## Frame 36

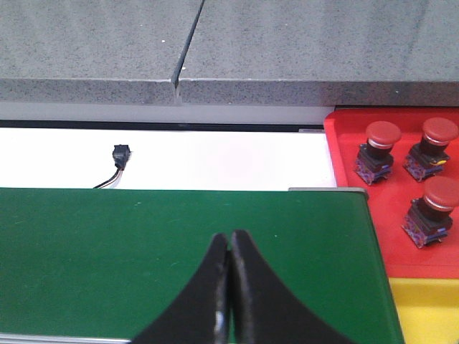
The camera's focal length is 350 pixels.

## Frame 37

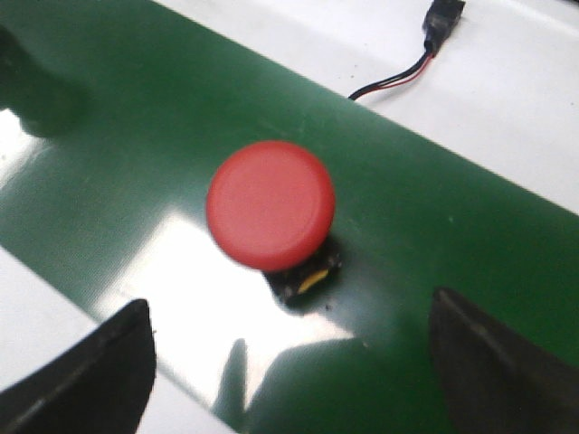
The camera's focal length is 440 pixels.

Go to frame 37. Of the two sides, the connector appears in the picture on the right.
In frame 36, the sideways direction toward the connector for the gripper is left.
